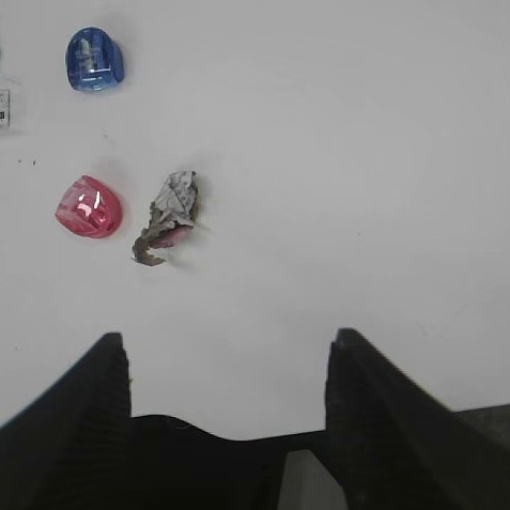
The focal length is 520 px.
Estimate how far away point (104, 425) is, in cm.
9.8
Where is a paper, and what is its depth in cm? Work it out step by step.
Pixel: (171, 211)
Opposite edges: (151, 265), (190, 172)
Apparent span = sqrt((190 - 151)**2 + (265 - 172)**2) = 101 px
Real span ~ 6.7 cm
Distance from the camera = focal length * real span / apparent span = 520 * 6.7 / 101 = 34.5 cm
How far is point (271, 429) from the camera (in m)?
0.333
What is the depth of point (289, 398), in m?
0.332
